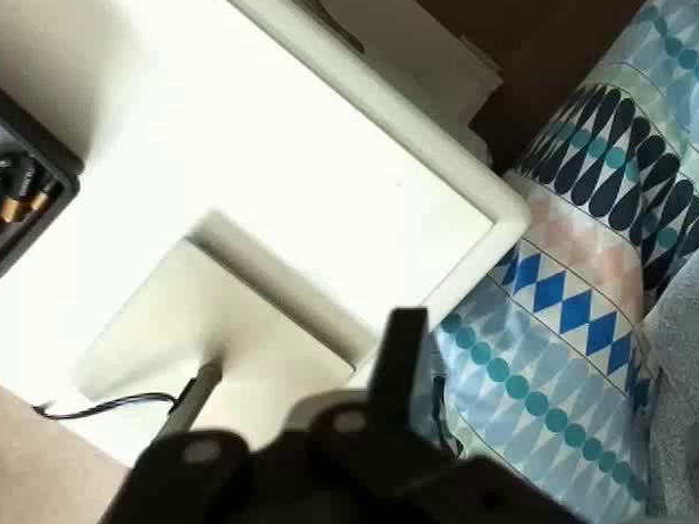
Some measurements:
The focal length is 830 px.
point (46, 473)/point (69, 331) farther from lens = Point (46, 473)
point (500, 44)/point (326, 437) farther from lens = Point (500, 44)
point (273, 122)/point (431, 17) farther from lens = Point (431, 17)
